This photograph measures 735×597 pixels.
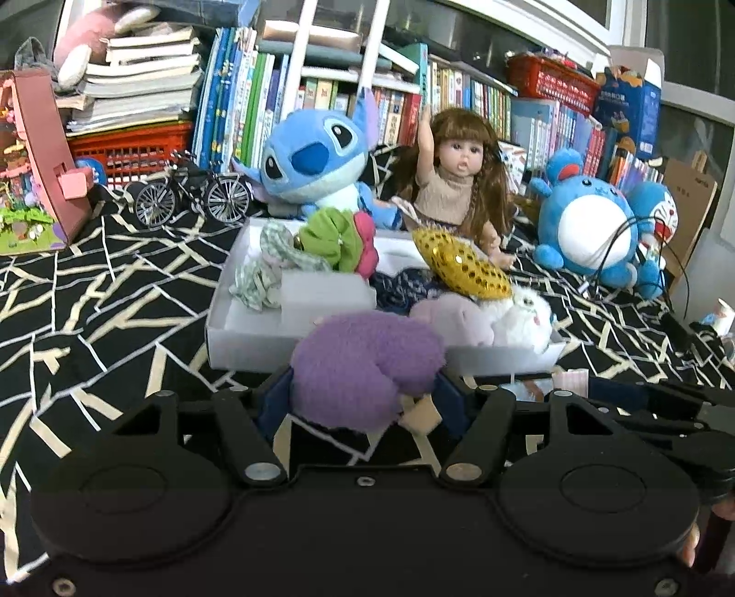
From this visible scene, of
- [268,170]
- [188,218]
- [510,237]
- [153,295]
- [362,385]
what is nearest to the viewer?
[362,385]

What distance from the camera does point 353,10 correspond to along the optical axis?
2.032 feet

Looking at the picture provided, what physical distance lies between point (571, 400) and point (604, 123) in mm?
941

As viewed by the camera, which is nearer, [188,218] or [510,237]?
[188,218]

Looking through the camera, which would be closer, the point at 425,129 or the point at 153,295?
the point at 153,295

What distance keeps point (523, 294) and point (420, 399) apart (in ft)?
0.51

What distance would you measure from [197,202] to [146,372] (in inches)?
12.46

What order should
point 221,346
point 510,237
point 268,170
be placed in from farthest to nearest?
point 510,237
point 268,170
point 221,346

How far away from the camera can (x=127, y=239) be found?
1.204 ft

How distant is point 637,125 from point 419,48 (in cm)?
57.1

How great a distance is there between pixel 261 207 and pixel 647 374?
60.6 cm

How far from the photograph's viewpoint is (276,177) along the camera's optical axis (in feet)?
1.37

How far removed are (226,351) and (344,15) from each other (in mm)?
805

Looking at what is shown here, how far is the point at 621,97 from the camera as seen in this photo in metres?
0.57

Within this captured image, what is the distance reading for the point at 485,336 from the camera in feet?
0.91

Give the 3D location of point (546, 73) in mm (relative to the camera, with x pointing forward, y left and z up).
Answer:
(561, -395, 473)

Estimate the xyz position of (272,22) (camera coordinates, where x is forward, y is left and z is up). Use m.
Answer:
(0.409, 0.148, 0.428)

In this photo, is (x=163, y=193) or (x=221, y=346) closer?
(x=221, y=346)

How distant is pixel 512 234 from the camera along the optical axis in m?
0.59

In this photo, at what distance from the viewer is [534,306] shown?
29.3cm

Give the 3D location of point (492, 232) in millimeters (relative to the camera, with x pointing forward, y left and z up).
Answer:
(503, -198, 90)

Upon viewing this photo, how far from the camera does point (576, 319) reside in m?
0.40

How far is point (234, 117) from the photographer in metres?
0.45
